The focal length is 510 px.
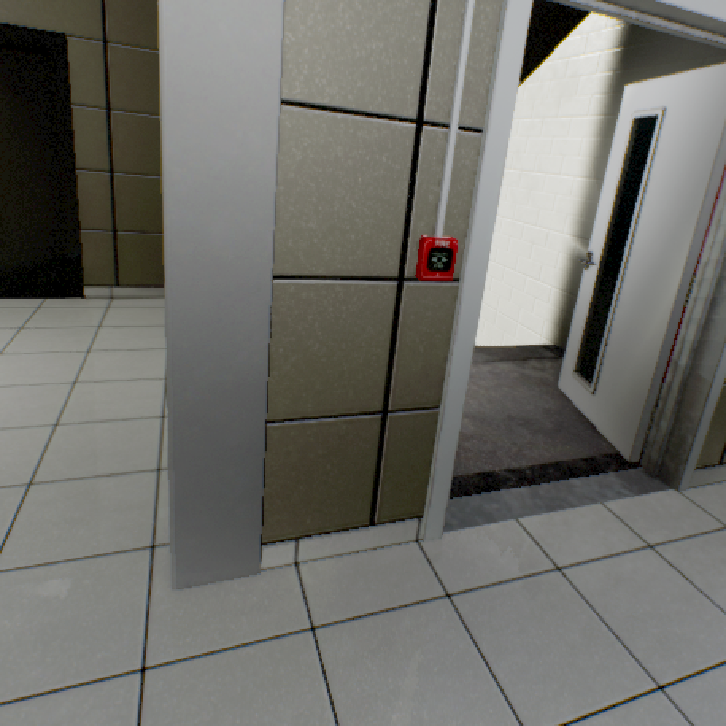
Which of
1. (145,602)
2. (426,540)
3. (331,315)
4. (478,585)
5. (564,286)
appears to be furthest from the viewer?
(564,286)

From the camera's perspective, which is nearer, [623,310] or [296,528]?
[296,528]

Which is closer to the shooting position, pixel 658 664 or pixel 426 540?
pixel 658 664

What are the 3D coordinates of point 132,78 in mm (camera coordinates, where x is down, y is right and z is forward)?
(-2343, -1882, 4083)

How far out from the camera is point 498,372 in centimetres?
391

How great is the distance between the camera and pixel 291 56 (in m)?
1.33

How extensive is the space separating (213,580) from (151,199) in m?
3.66

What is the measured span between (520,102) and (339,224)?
434cm

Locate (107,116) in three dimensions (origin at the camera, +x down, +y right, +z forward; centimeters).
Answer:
(-204, -210, 415)

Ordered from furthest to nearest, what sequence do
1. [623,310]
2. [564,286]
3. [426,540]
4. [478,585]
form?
[564,286] > [623,310] > [426,540] > [478,585]

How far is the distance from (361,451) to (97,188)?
3.77 metres

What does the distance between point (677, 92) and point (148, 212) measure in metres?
4.12

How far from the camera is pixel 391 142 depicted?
4.92 feet

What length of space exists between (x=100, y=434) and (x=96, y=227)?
253cm

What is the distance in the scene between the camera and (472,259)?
1.72 meters

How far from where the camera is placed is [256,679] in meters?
1.61

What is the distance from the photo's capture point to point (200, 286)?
4.86 ft

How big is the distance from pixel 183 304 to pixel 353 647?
3.94ft

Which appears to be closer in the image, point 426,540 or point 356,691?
point 356,691

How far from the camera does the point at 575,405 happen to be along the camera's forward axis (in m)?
3.46

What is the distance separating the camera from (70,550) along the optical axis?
6.59ft

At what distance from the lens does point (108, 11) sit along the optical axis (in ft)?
12.7

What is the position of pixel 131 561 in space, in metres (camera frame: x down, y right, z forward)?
(0.71, -0.83, 1.98)
